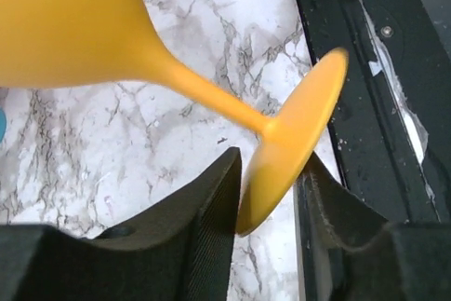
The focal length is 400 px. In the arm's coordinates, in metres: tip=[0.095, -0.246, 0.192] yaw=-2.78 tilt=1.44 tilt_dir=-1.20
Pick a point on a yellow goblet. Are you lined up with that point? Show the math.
Yellow goblet: at (18, 12)
Spot straight below the gripper: (266, 156)
Offset right in the image ≈ -0.058 m
Offset up in the image ≈ 0.014 m
Image right, in the arm's axes = (cos(yaw), sin(yaw)) = (cos(-2.78), sin(-2.78)) = (-0.935, -0.354)
Image up, in the arm's axes = (-sin(yaw), cos(yaw)) = (0.354, -0.935)
Move = offset right * image right + offset up * image up = -0.058 * (-0.935, -0.354) + 0.014 * (0.354, -0.935) = (0.059, 0.007) m
Target = tip + move = (0.095, -0.246) + (0.059, 0.007) = (0.154, -0.239) m
Length of the move = sqrt(0.059^2 + 0.007^2) = 0.059 m
Lined up (within 0.02 m)? 0.059 >= 0.02, so no
